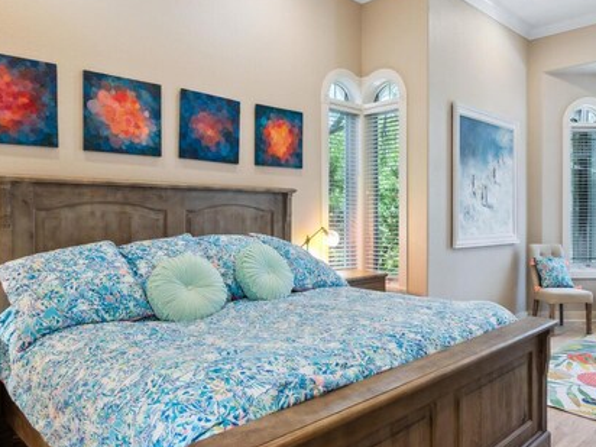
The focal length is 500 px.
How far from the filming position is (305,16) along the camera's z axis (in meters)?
4.26

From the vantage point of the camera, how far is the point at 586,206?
220 inches

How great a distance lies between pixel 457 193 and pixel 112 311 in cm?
317

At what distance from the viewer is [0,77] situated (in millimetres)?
2798

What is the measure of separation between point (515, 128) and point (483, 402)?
13.0 feet

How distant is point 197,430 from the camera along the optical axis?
1.25 metres

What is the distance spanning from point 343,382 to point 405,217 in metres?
2.95

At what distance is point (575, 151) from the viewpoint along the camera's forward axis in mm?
5575

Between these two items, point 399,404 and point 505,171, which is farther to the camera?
point 505,171

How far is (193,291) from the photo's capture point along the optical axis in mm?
2474

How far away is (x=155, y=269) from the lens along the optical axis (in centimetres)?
254

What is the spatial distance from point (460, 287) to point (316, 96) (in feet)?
7.13

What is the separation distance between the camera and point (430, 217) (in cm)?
418

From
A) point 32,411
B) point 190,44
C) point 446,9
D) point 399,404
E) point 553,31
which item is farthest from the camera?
point 553,31

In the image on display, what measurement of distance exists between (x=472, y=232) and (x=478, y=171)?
0.59 meters

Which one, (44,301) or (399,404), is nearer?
(399,404)

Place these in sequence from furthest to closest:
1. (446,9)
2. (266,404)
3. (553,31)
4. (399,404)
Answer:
(553,31) → (446,9) → (399,404) → (266,404)

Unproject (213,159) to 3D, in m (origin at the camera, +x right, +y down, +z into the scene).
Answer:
(-0.60, -0.46, 3.67)

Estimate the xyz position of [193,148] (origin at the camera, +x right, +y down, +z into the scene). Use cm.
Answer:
(-72, -53, 356)

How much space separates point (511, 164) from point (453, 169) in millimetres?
1167

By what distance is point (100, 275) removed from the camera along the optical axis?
7.94ft

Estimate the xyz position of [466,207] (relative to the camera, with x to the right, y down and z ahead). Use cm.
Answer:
(157, -15, 454)
